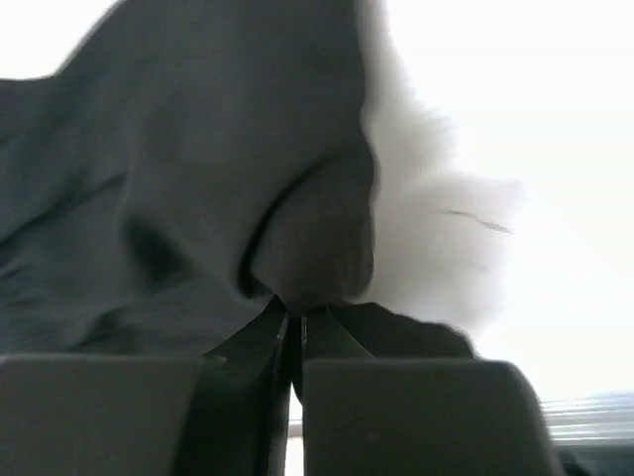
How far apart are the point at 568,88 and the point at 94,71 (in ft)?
0.766

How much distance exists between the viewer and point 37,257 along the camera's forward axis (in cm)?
26.9

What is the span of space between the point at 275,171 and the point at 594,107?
145 millimetres

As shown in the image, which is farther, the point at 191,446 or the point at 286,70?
the point at 286,70

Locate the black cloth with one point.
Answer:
(307, 268)

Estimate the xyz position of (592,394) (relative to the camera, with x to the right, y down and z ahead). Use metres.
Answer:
(0.180, 0.098, 0.251)

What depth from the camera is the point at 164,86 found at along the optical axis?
0.194m

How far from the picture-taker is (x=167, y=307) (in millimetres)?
251

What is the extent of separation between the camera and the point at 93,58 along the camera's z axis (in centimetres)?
20.1

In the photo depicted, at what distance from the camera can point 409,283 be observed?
23.8 cm

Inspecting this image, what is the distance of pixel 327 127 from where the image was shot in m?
0.180

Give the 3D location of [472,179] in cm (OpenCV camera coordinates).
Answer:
(7.9, -3.3, 19.8)

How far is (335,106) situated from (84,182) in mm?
166

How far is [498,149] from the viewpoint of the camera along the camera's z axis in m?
0.188

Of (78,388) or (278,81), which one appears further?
(278,81)

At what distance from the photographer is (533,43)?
0.535 ft

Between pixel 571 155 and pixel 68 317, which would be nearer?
pixel 571 155

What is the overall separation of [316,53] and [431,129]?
0.066m
